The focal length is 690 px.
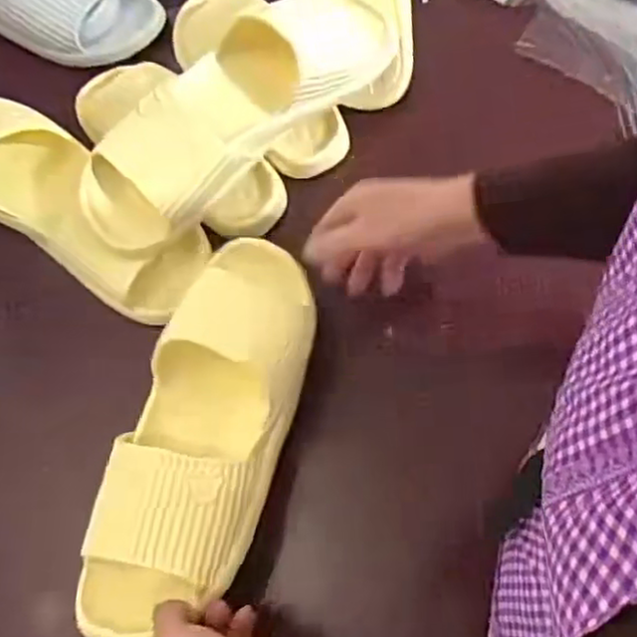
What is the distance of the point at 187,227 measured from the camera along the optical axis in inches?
23.67

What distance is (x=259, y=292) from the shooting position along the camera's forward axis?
0.533 m

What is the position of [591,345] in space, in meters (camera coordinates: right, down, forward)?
(0.117, 0.012, 0.288)

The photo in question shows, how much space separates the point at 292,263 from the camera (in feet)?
1.836

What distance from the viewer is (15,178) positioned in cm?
60.7

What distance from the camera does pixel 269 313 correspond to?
1.718 feet

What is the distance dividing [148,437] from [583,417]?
0.334 m

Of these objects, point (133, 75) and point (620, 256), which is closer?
point (620, 256)

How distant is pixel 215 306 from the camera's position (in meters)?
0.514

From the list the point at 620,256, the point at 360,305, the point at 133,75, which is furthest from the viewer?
the point at 133,75

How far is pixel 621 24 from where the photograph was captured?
64.8 centimetres

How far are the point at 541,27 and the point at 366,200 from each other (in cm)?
32.1

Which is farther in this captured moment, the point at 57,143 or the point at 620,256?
the point at 57,143

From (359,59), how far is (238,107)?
115 millimetres

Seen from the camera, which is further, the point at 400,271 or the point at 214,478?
the point at 400,271

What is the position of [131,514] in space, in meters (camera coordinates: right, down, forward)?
(-0.123, 0.130, 0.476)

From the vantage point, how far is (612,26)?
2.134 feet

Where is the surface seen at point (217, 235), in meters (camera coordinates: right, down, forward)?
(-0.091, -0.076, 0.641)

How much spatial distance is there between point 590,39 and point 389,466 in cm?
45.6

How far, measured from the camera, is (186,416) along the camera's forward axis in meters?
0.508

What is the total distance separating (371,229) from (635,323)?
0.861 feet

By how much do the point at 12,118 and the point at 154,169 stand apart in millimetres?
182

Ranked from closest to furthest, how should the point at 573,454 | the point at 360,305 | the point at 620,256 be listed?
the point at 573,454, the point at 620,256, the point at 360,305
